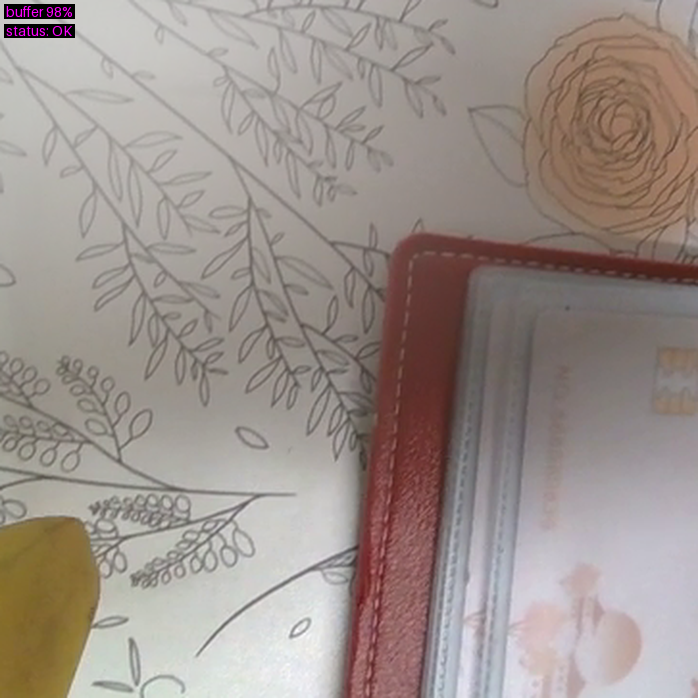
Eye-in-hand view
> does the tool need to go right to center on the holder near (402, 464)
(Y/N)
N
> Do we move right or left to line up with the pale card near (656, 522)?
right
